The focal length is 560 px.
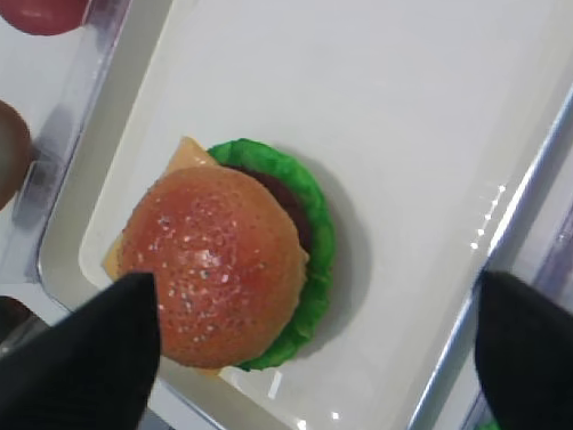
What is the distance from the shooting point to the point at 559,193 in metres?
0.248

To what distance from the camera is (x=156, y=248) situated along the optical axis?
0.821 ft

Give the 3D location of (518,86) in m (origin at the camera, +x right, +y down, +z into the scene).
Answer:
(0.109, -0.060, 0.254)

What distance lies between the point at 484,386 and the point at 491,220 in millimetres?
154

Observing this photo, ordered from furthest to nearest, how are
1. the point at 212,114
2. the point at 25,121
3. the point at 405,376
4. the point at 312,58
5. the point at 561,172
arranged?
the point at 25,121 → the point at 212,114 → the point at 312,58 → the point at 405,376 → the point at 561,172

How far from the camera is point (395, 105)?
0.283 meters

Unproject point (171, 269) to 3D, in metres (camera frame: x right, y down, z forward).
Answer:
(-0.050, 0.024, 0.247)

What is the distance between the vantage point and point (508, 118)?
10.10 inches

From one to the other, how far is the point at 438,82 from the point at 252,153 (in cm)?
10.2

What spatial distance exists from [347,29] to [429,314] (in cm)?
15.5

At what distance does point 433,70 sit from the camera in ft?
0.898

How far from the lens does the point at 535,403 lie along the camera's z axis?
9.3 cm

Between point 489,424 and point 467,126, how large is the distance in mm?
137

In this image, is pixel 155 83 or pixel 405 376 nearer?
pixel 405 376

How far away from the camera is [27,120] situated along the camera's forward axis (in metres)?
0.417

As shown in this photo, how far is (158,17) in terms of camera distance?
351 millimetres

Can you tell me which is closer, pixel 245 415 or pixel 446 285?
pixel 446 285

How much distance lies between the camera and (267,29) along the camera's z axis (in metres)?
0.320

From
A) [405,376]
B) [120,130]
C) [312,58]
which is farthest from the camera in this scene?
[120,130]

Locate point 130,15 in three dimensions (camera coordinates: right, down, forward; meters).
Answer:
(-0.094, -0.121, 0.340)

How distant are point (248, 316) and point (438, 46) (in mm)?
161

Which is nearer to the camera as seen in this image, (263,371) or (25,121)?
(263,371)

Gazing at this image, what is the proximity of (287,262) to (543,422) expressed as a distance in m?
0.156
